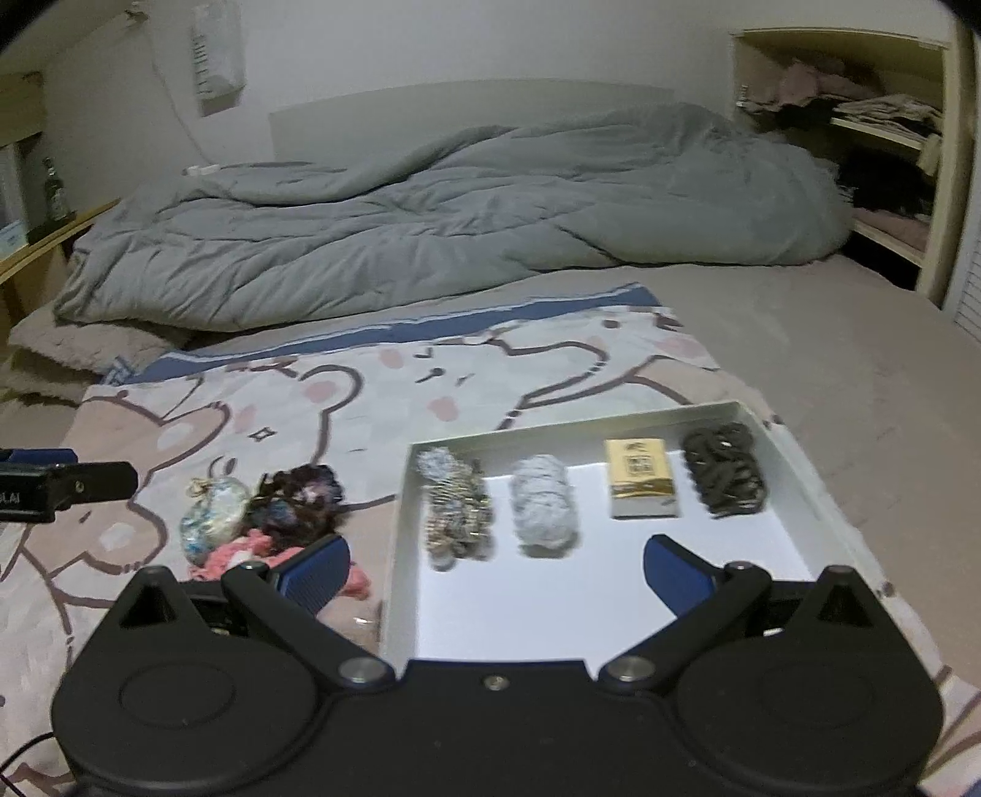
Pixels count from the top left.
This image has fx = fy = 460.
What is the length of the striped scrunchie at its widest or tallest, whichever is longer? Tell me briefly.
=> Roughly 93 mm.
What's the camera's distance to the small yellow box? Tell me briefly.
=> About 363 mm from the camera.
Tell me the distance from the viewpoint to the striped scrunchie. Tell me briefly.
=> 347 mm.
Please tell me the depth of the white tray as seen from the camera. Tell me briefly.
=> Close to 291 mm.
